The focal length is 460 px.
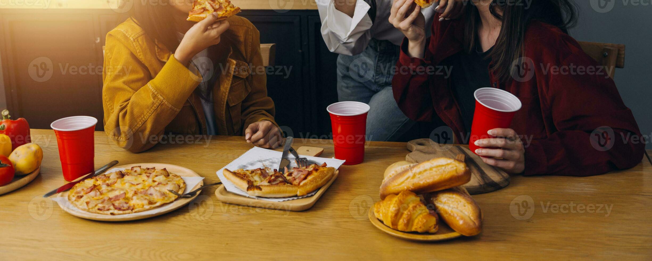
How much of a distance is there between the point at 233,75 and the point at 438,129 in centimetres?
163

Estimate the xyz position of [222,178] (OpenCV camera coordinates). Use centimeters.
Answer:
(-25, 12, 111)

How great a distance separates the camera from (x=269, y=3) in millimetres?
2973

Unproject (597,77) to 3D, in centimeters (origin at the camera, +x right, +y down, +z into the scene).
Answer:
(76, -15, 130)

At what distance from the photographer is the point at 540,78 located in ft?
4.56

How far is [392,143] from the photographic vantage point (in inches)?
56.9

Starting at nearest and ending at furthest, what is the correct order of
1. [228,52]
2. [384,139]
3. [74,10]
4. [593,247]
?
[593,247] < [228,52] < [384,139] < [74,10]

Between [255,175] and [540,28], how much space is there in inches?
39.9

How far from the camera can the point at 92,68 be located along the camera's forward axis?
3406 mm

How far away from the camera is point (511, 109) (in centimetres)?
110

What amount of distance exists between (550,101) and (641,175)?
1.02 feet

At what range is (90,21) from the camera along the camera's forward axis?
3.27 meters

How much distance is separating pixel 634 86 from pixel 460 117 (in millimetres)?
1666

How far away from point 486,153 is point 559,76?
1.38 feet

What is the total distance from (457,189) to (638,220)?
0.38 m

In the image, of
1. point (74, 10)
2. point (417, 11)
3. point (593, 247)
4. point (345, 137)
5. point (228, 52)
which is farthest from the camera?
point (74, 10)

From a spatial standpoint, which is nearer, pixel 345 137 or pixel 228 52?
pixel 345 137

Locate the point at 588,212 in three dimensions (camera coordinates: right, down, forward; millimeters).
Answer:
(555, 174, 976)

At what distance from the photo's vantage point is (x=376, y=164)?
50.1 inches

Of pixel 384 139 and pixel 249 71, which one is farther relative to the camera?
pixel 384 139

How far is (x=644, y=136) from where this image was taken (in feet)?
4.03

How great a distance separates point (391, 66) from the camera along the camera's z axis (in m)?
2.19

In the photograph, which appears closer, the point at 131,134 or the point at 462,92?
the point at 131,134
